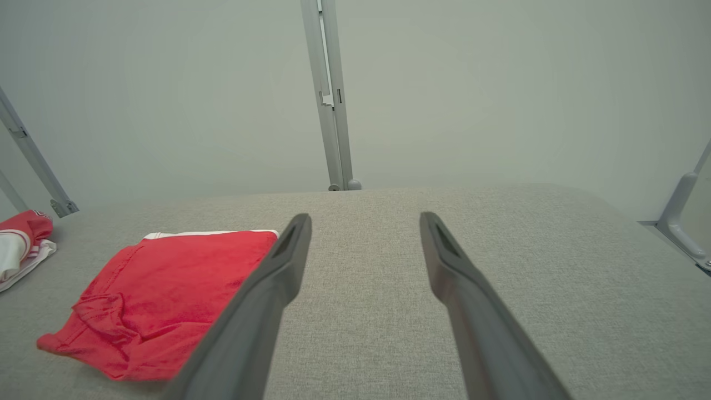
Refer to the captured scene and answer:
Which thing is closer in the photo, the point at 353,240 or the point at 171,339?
the point at 171,339

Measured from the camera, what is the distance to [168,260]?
0.28m

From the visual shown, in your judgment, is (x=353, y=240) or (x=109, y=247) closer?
(x=353, y=240)

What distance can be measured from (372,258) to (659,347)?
0.870 ft

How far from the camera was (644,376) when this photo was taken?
197 mm

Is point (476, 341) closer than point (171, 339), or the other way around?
point (476, 341)

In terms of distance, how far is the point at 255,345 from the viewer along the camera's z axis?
6.3cm

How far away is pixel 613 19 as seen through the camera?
56.0 centimetres

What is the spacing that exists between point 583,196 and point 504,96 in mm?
334

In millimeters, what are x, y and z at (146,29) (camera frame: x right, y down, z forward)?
(-515, -422, 651)

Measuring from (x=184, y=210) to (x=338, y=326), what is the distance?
0.39 m

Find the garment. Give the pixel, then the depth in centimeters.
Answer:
(166, 294), 25.3 centimeters

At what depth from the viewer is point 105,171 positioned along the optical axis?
2.845 ft

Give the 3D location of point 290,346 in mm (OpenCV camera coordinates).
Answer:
(-58, 130, 244)

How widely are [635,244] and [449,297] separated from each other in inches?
15.75

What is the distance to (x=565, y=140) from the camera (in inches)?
27.38

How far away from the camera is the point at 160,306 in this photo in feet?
0.81

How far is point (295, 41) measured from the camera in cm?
64.0
